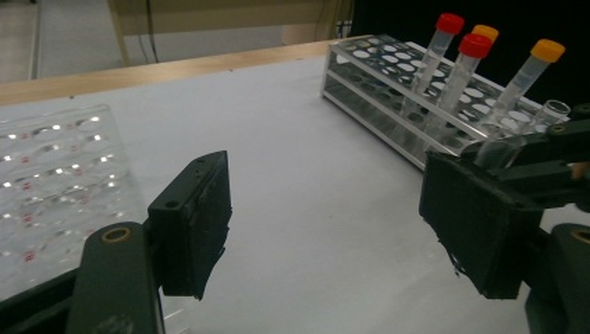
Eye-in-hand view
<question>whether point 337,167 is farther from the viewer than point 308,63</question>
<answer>no</answer>
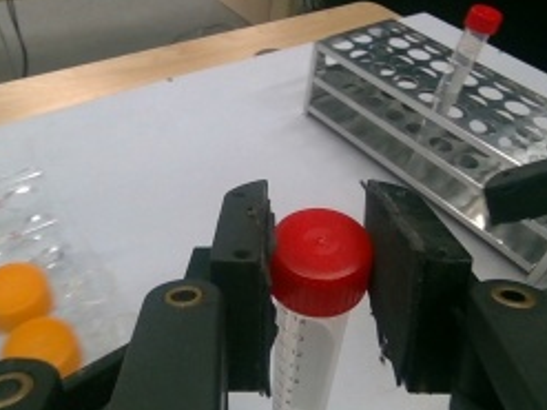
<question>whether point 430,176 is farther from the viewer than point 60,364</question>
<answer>yes</answer>
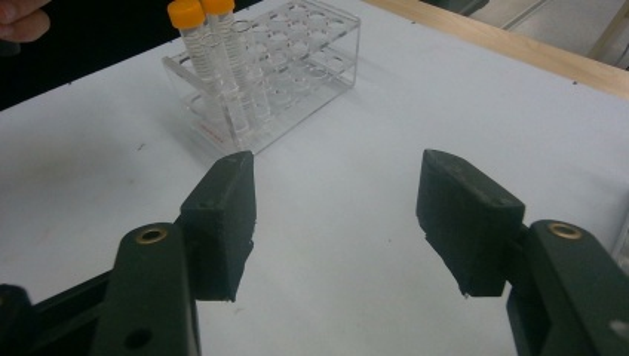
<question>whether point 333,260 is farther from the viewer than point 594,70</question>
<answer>no</answer>
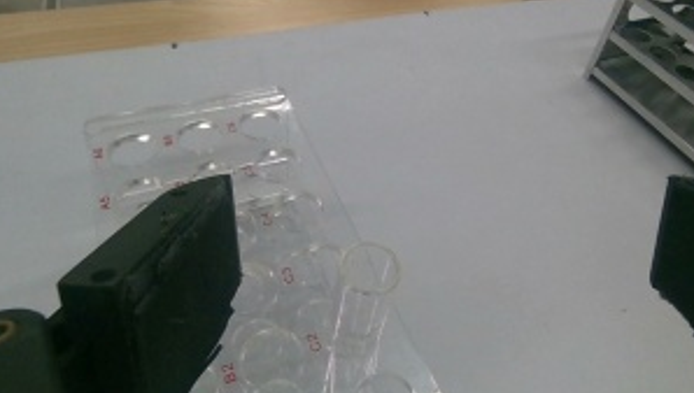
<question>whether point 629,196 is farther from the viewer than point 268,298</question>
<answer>yes</answer>
